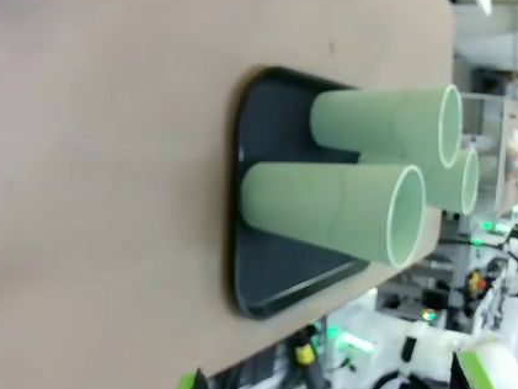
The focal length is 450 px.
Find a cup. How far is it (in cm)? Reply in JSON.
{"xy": [363, 212], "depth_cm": 35.2}
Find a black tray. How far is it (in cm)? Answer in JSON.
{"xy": [278, 271], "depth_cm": 49.7}
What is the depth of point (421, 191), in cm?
39.8
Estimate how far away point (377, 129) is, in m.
0.47
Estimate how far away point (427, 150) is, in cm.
44.4
